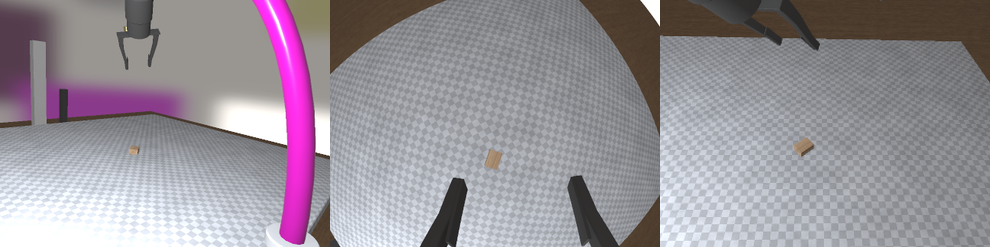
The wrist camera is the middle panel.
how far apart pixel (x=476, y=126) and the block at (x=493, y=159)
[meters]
0.089m
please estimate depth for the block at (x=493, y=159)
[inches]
14.9in
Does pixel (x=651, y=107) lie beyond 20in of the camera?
yes
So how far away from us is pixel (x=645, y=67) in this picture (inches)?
63.4in
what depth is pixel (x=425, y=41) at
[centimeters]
42.5cm
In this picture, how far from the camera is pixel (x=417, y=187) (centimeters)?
37.0cm
